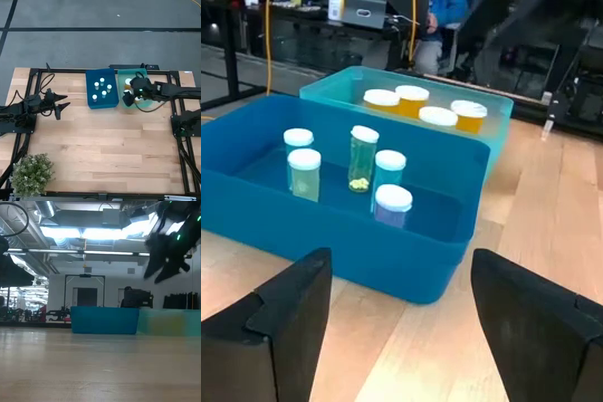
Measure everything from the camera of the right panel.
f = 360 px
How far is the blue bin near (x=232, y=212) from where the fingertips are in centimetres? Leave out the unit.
21.3
